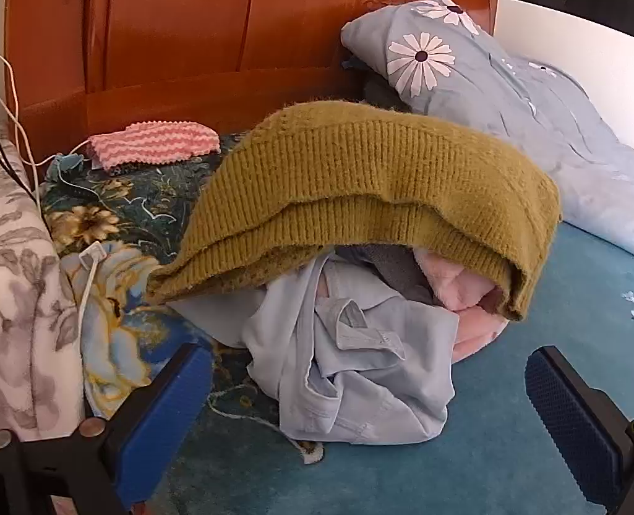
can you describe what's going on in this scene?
a pile of clothes is heaped in the middle of a bed, with a chunky knit draped over the top. there's patterned bedding around it, some white cables on the left and a wooden headboard behind. two dark gripper fingers with blue pads reach in from the bottom corners.
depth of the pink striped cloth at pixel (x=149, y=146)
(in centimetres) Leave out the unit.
52.0
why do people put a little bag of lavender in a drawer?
it keeps the things inside smelling fresh and can help put moths off.
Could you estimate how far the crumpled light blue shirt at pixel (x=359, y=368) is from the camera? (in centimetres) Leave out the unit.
24.7
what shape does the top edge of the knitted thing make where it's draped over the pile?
it makes a rounded arch, like a low dome.
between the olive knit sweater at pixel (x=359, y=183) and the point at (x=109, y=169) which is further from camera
point at (x=109, y=169)
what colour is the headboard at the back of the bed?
it's a reddish brown.
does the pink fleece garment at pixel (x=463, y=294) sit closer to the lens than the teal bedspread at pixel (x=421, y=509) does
nope
